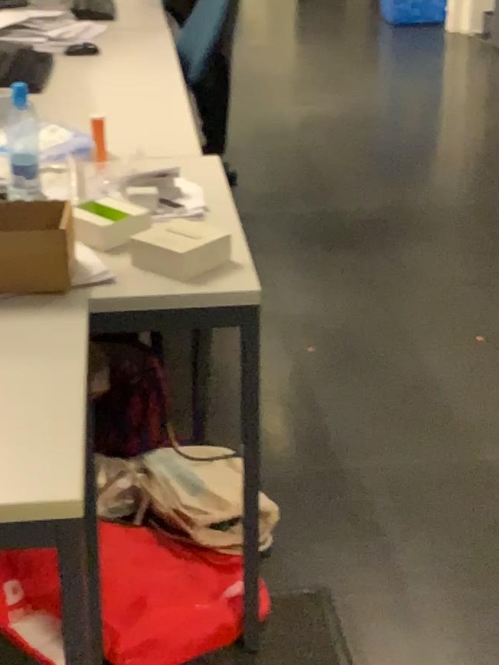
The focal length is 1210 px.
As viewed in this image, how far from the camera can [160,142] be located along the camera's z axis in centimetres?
286

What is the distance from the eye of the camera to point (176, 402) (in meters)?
3.12

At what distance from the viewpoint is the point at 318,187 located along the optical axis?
4.77 m

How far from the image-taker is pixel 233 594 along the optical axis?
2274 millimetres

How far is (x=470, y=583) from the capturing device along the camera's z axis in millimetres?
2462

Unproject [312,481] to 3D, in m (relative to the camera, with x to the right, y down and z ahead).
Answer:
(0.15, 0.34, 2.82)

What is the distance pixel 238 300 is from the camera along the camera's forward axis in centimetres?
198

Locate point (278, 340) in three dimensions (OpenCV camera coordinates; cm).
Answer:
(8, 2, 353)

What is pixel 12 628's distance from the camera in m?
2.24

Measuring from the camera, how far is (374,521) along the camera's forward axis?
267cm

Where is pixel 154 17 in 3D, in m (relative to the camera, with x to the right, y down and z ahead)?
(-0.34, -1.11, 4.23)

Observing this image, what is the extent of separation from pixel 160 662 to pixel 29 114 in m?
1.36

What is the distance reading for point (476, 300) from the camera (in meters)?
3.77
